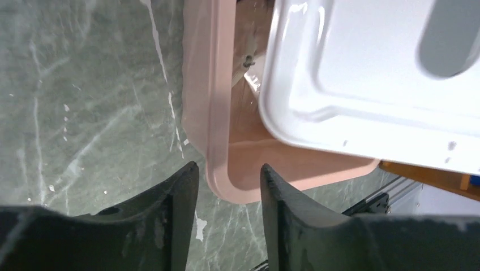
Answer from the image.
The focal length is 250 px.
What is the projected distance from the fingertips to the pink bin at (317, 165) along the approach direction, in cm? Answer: Along the gripper's pointing direction, the pink bin at (317, 165) lies ahead of the fingertips by 5.1 cm.
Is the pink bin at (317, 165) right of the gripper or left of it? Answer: The pink bin at (317, 165) is positioned to the gripper's right.
